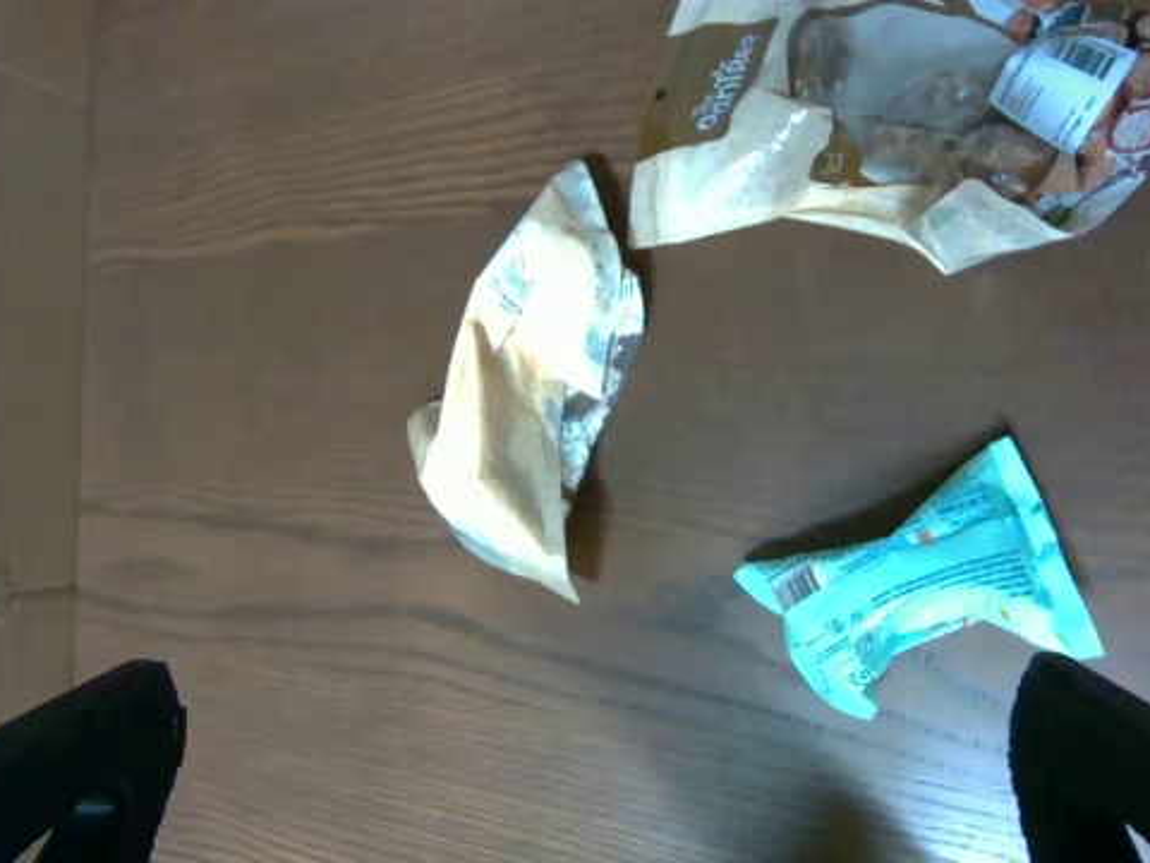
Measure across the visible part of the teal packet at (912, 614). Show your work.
Real size ≈ 11.2 cm
Endpoints: (800, 670), (1058, 543)
Apparent size = √((1058 − 800)² + (670 − 543)²) = 288 px
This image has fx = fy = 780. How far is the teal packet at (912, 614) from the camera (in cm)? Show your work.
Distance from the camera = focal length × real size ÷ apparent size = 780 × 11.2 ÷ 288 = 30.3 cm
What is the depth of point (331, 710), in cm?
48.9
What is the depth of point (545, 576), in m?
0.38
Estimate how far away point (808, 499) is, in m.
0.36
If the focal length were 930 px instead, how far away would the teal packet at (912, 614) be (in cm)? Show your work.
Distance from the camera = focal length × real size ÷ apparent size = 930 × 11.2 ÷ 288 = 36.2 cm
